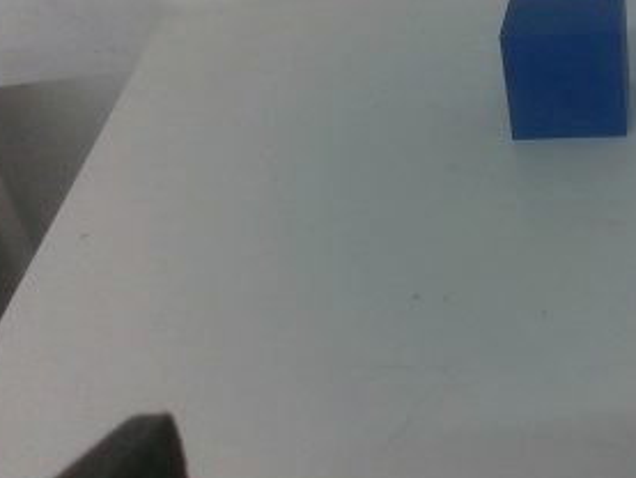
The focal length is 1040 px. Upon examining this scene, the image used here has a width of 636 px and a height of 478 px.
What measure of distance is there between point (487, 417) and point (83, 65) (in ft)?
1.410

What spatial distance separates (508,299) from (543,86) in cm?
10.2

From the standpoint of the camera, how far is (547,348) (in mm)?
328

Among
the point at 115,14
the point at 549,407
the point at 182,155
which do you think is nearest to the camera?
the point at 549,407

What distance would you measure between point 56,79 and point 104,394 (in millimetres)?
356

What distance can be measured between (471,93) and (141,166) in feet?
0.501

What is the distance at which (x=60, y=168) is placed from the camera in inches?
27.82

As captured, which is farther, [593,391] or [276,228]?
[276,228]

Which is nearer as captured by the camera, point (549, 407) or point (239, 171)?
point (549, 407)

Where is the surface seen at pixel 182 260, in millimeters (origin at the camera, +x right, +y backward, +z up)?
(-51, -413, -8)

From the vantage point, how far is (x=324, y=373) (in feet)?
1.124

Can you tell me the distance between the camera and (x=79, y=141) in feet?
2.269

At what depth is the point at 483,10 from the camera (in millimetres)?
553

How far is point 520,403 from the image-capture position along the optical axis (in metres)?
0.312

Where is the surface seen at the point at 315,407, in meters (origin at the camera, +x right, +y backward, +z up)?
(0.000, -0.331, -0.053)

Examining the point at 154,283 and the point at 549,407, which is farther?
the point at 154,283

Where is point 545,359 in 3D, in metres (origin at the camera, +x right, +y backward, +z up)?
(0.071, -0.324, -0.038)

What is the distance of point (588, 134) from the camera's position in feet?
1.381

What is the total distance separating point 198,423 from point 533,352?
10.8 cm

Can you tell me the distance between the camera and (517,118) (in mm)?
422

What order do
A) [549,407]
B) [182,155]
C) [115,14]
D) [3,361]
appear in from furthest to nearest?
[115,14] → [182,155] → [3,361] → [549,407]

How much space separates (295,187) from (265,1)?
22.0 centimetres

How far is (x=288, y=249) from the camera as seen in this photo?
0.404 meters
